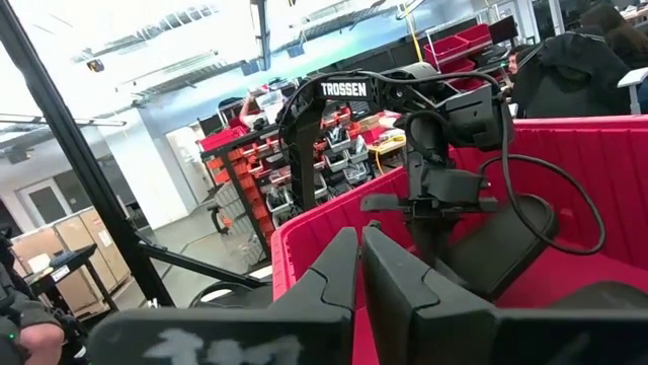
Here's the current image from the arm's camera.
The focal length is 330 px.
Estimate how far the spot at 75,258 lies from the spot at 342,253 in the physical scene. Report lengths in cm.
Roughly 337.6cm in a straight line.

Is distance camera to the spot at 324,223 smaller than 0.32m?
no

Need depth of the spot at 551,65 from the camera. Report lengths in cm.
Estimated at 211.1cm.

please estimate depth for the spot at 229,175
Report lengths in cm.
About 273.0cm.

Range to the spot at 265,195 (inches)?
Close to 99.0in.

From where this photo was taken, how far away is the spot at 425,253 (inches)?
Estimated at 17.3in.

